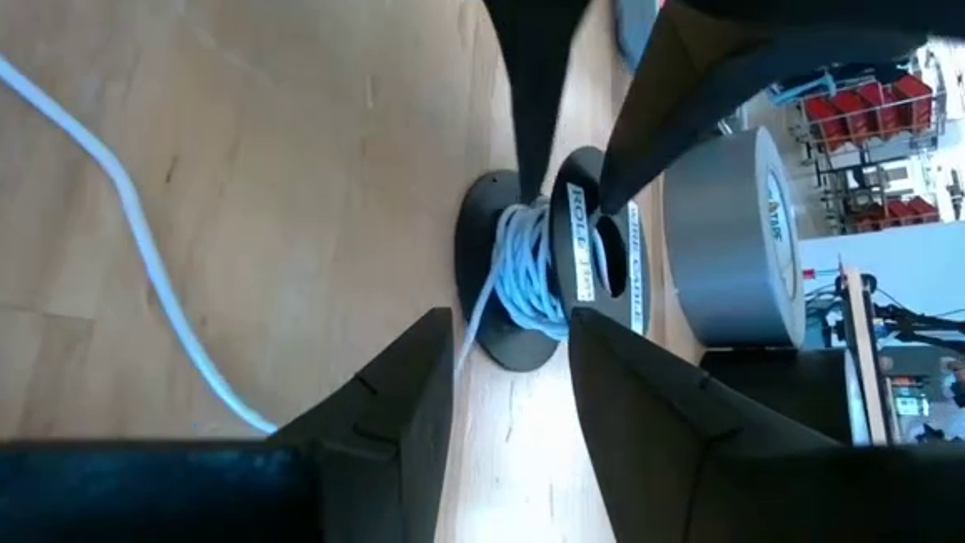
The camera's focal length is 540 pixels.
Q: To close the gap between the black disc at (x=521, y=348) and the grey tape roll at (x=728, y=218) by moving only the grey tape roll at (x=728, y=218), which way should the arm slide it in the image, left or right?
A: Left.
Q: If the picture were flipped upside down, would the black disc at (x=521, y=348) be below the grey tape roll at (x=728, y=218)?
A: No.
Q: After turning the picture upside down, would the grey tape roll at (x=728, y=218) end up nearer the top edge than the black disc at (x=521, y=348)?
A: No.
